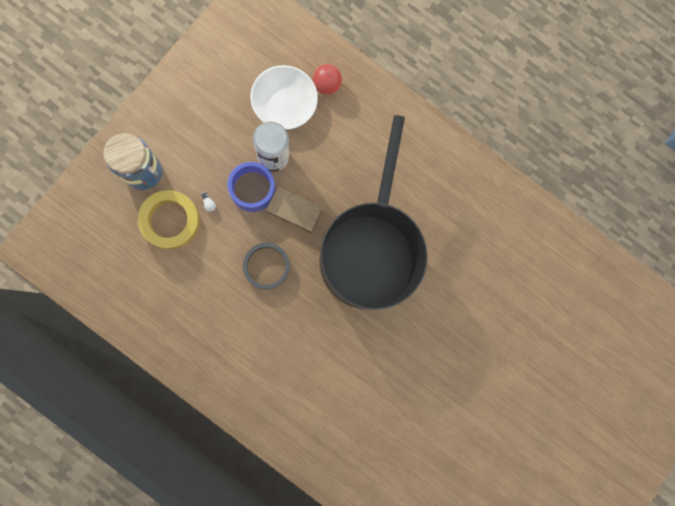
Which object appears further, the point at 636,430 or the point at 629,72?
the point at 629,72

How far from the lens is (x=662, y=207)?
6.442 ft

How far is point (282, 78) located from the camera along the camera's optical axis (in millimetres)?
1179

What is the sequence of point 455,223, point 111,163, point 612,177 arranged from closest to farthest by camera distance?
point 111,163 < point 455,223 < point 612,177

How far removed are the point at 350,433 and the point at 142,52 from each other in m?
1.446

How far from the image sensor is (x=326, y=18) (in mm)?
1947

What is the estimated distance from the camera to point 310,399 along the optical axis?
111.8 cm

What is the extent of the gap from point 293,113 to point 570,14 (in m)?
1.373

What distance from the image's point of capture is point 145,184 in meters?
1.100

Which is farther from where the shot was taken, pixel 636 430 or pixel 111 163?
pixel 636 430

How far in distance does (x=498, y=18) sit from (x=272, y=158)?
4.364 feet

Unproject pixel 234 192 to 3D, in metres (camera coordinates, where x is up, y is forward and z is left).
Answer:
(0.123, 1.155, 0.211)

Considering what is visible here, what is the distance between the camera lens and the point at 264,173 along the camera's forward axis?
3.725ft

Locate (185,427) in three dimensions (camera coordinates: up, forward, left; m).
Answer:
(-0.388, 1.252, 0.337)

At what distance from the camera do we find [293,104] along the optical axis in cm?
118.3

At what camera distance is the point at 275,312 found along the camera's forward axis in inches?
44.59

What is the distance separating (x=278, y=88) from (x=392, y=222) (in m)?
0.371
